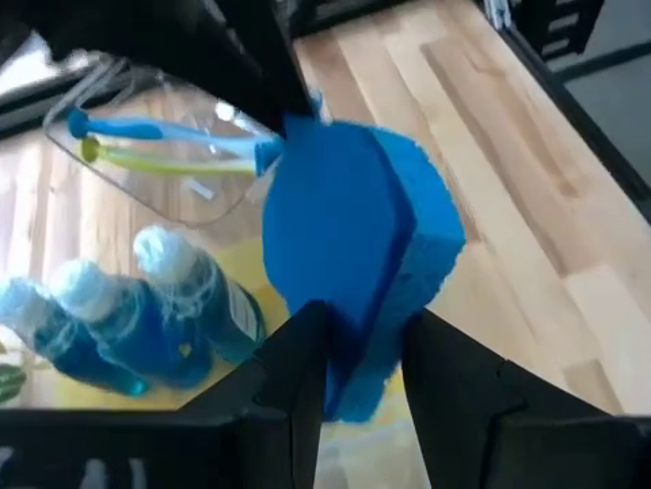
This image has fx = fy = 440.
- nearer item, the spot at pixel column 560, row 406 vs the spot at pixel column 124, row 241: The spot at pixel column 560, row 406
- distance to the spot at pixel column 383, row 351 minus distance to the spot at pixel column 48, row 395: -30.5 centimetres
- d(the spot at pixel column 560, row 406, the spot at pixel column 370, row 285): 4.3 centimetres
